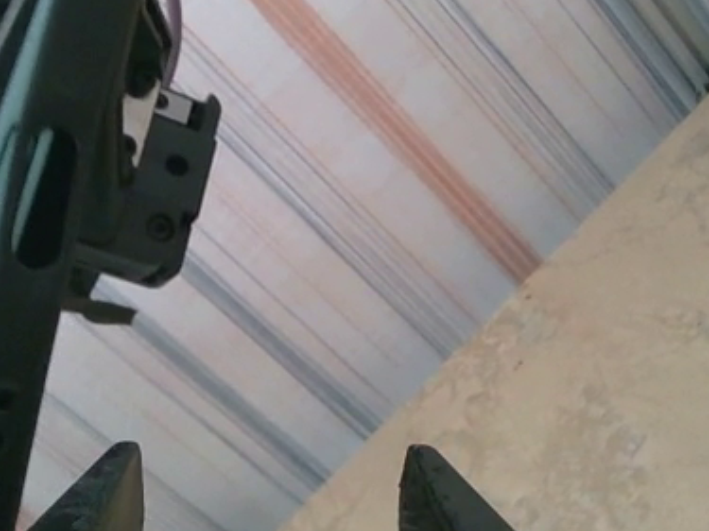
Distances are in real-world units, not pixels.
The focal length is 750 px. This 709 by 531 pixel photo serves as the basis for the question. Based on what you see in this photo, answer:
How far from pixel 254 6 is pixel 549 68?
0.287 m

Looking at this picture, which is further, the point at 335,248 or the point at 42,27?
the point at 335,248

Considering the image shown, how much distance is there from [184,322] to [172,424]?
105mm

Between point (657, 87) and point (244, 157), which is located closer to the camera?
point (244, 157)

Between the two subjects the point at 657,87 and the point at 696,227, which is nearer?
the point at 696,227

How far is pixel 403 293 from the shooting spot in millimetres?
746

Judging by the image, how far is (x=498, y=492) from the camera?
54.5 centimetres

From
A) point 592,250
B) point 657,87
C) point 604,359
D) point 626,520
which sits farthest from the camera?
point 657,87

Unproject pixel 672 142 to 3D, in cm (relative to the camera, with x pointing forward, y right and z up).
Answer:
(69.0, 27.9, 11.0)

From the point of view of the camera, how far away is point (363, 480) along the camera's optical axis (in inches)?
26.09

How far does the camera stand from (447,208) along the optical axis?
0.734 meters

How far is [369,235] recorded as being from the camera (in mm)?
720

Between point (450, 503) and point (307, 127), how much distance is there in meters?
0.613

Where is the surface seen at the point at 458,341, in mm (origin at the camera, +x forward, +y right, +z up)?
(777, 103, -76)

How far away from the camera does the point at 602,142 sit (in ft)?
2.491

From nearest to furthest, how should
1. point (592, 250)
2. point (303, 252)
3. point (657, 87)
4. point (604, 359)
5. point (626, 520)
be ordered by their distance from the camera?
point (626, 520), point (604, 359), point (592, 250), point (303, 252), point (657, 87)

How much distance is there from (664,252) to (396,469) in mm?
275

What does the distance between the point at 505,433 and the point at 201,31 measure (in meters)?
0.412

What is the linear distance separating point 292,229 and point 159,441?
24.5cm

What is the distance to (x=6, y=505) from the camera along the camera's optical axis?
9.2 centimetres

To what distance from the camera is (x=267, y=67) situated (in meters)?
0.650

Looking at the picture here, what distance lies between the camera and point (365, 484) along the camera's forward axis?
0.656m

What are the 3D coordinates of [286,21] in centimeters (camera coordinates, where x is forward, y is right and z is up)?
(64.4, -6.0, 21.5)
